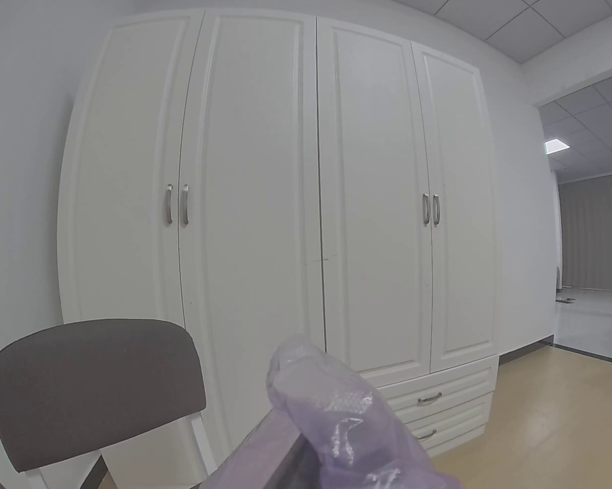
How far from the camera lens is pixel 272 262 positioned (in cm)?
71.9

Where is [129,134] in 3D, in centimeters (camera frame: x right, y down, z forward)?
(-51.6, -33.4, 66.1)

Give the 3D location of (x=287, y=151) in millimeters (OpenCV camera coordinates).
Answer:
(-56, -276, 749)

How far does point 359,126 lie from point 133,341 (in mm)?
833

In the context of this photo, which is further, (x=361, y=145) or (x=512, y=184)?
(x=512, y=184)

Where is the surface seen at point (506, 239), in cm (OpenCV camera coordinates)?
(149.0, -8.4, 158.6)

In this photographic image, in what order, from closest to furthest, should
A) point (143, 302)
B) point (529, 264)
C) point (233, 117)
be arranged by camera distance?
point (143, 302) → point (233, 117) → point (529, 264)

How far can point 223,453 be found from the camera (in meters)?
0.631

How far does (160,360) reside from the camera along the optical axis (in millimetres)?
405

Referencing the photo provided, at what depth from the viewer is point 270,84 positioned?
75.2cm

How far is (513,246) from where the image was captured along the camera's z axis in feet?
5.261

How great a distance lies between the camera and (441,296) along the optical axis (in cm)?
82.5

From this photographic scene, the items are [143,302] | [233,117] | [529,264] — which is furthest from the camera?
[529,264]

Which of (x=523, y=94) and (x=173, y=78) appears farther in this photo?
(x=523, y=94)

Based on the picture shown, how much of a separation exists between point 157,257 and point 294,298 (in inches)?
15.71

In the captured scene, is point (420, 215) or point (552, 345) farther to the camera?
point (552, 345)

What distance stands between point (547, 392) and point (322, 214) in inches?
70.41

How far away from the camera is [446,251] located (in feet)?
2.757

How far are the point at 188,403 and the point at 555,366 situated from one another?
7.910 feet

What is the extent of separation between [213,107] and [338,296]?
0.680 m

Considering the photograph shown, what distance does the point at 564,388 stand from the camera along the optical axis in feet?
3.227

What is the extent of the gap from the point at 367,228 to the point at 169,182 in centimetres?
59.2

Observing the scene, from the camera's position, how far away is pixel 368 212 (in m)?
0.786
